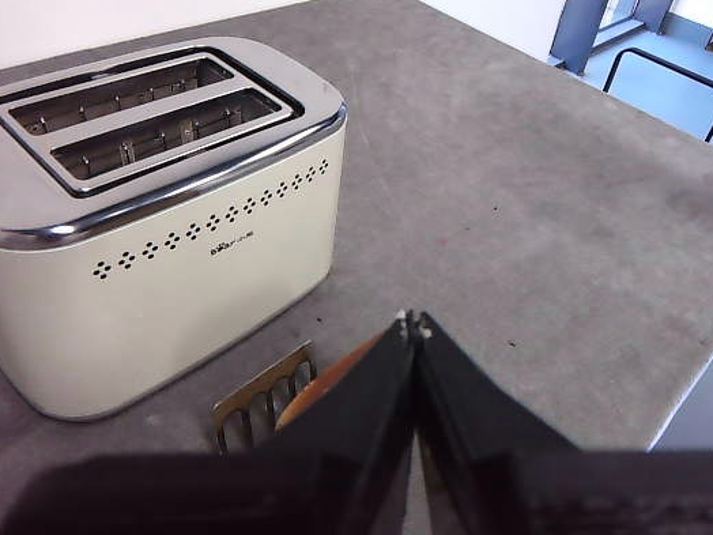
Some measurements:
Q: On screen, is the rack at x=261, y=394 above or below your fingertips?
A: Below.
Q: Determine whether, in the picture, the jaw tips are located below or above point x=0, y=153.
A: Below.
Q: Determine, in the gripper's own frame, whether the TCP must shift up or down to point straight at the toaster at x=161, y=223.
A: Down.
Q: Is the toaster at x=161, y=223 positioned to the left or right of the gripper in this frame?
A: Left.
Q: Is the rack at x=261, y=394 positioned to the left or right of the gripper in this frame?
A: Left.
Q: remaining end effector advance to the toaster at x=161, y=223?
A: 203 millimeters.
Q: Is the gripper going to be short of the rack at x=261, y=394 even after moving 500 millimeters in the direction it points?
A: No.
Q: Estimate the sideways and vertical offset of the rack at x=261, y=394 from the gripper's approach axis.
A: Left 103 millimeters, down 194 millimeters.
